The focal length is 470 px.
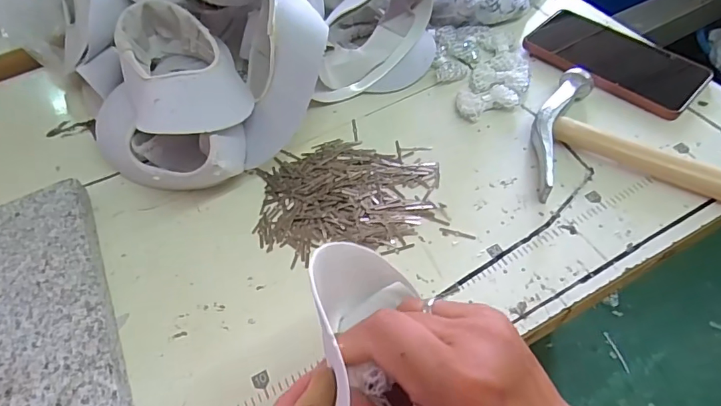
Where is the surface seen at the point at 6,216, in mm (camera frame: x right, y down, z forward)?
(-303, 11, 396)

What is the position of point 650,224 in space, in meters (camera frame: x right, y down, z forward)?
(0.227, 0.017, 0.378)

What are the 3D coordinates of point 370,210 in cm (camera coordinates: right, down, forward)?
(0.8, 0.6, 40.1)

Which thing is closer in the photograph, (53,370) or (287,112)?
(53,370)

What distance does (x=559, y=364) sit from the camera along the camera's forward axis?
1.047 meters

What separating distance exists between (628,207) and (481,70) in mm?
191

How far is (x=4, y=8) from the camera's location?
0.491 m

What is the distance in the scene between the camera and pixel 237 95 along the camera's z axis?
0.396 meters

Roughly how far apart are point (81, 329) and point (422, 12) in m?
0.415

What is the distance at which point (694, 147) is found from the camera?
0.418 m

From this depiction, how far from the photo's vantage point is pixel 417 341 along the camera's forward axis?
0.185 metres

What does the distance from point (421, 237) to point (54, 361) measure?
0.278m

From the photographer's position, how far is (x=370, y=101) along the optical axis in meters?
0.477

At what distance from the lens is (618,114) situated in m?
0.444

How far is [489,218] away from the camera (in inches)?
15.46

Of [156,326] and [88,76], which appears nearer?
[156,326]

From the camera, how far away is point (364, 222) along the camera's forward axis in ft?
1.291

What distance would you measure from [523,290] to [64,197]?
38.8 cm

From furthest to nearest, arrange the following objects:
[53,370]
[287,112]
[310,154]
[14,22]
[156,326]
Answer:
1. [14,22]
2. [310,154]
3. [287,112]
4. [156,326]
5. [53,370]

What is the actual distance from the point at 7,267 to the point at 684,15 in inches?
62.80

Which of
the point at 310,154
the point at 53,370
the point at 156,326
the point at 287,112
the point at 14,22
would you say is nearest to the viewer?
the point at 53,370

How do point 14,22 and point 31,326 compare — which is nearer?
point 31,326

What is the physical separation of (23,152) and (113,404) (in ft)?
1.036
